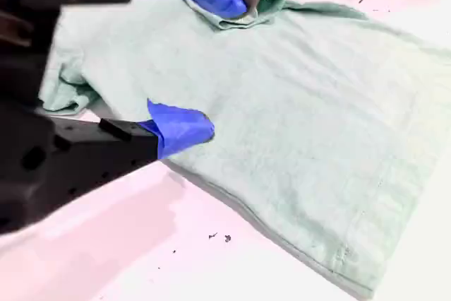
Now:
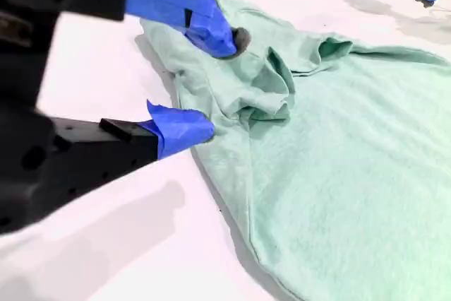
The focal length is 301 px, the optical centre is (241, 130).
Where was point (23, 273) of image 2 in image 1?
out of view
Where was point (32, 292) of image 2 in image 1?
out of view
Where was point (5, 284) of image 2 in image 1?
out of view
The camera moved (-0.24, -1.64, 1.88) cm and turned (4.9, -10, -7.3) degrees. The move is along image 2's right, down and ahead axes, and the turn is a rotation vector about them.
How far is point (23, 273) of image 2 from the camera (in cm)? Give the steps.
In image 1: out of view, so can't triangulate
Depth ≈ 11.9 cm
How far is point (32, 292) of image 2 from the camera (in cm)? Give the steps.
In image 1: out of view, so can't triangulate
Depth ≈ 11.4 cm
